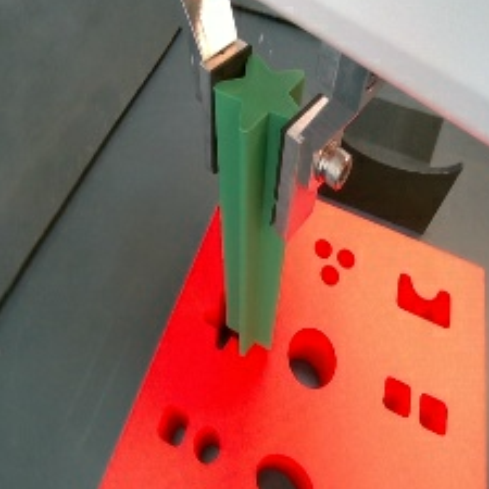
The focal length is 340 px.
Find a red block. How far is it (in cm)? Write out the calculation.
Position in the image: (387, 422)
Edge pixels: (153, 365), (485, 365)
Size in the image = 485 - 153 = 332 px
Physical size: about 24.1 cm
Depth = focal length * physical size / size in the image = 340 * 24.1 / 332 = 24.7 cm
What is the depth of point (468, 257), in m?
0.342
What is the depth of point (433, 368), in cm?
24.5
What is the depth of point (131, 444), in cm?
22.2
